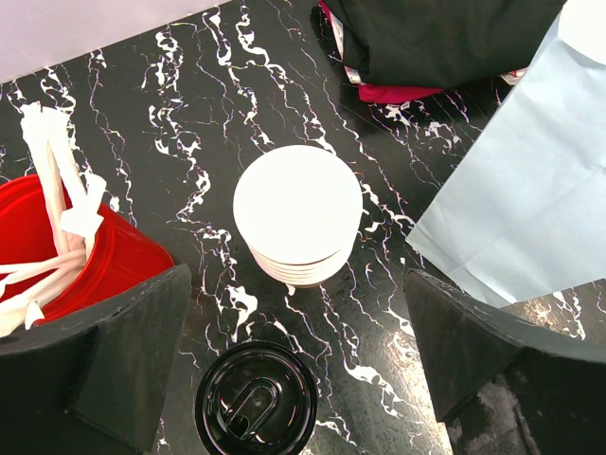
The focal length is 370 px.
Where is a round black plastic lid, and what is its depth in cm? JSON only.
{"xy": [258, 395], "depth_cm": 28.6}
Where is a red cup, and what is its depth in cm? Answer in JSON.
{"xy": [125, 258], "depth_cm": 28.7}
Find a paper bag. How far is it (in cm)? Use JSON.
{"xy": [512, 227], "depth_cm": 26.3}
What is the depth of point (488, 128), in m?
0.194
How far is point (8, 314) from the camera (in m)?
0.189
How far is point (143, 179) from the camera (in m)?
0.438
